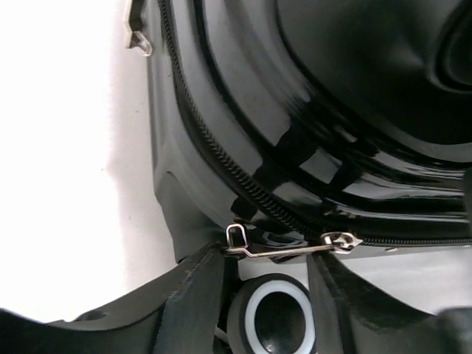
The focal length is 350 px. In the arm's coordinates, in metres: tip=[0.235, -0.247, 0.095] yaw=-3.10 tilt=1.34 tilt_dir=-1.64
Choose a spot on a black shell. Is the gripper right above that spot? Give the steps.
Black shell: at (348, 95)
Going straight down, the gripper lands at: (259, 247)
Gap right in the image ≈ -0.006 m (measured in the arm's xy plane; from this camera angle, the point appears right of the landing spot)
Gap up in the image ≈ 0.020 m
Image right, in the arm's axes = (cos(yaw), sin(yaw)) = (cos(-3.10), sin(-3.10)) = (-0.999, -0.042)
Image up, in the arm's axes = (-sin(yaw), cos(yaw)) = (0.042, -0.999)
Move = gap right · image right + gap up · image up = -0.006 · (-0.999, -0.042) + 0.020 · (0.042, -0.999) = (0.007, -0.020) m
Target = tip + move = (0.235, -0.247) + (0.007, -0.020) = (0.242, -0.267) m
Distance to move = √(0.007² + (-0.020)²) = 0.021 m
Lined up (within 0.02 m)? 0.021 ≥ 0.02, so no
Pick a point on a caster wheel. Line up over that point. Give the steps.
Caster wheel: at (277, 326)
Going straight down, the gripper lands at: (259, 247)
Gap right in the image ≈ 0.031 m
Gap up in the image ≈ -0.026 m
Image right, in the arm's axes = (cos(yaw), sin(yaw)) = (cos(-3.10), sin(-3.10)) = (-0.999, -0.042)
Image up, in the arm's axes = (-sin(yaw), cos(yaw)) = (0.042, -0.999)
Move = gap right · image right + gap up · image up = 0.031 · (-0.999, -0.042) + (-0.026) · (0.042, -0.999) = (-0.032, 0.025) m
Target = tip + move = (0.235, -0.247) + (-0.032, 0.025) = (0.203, -0.222) m
Distance to move = √((-0.032)² + 0.025²) = 0.041 m
Already lined up (within 0.02 m)? 0.041 ≥ 0.02, so no
